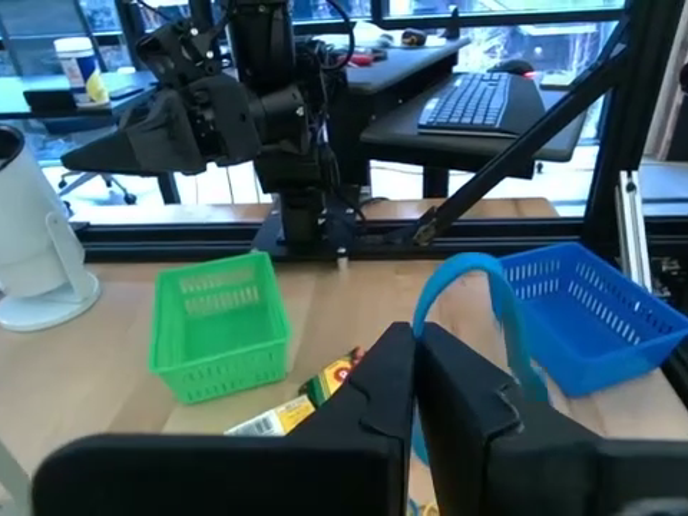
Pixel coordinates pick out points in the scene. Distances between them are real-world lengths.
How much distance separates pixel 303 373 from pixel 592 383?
0.803ft

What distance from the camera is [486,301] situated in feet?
1.622

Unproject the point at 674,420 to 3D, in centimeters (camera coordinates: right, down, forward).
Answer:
(26.1, 12.8, 34.8)

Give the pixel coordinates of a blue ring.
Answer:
[469, 264]

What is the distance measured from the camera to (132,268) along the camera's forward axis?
1.984ft

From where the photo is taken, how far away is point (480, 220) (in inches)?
24.21

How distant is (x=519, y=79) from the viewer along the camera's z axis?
1.006 meters

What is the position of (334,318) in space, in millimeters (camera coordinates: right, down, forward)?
(-9, 64, 488)

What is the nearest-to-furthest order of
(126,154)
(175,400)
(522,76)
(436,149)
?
(126,154) → (175,400) → (436,149) → (522,76)

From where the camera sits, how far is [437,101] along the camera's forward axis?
35.40 inches

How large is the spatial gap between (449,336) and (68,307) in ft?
1.752

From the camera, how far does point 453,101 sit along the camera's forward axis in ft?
2.919

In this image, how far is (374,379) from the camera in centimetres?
7.5

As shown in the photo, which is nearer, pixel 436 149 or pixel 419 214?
pixel 419 214

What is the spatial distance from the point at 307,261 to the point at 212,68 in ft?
0.875

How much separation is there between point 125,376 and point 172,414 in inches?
3.01

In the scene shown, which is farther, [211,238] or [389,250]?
[211,238]

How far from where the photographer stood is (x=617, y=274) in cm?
43.1
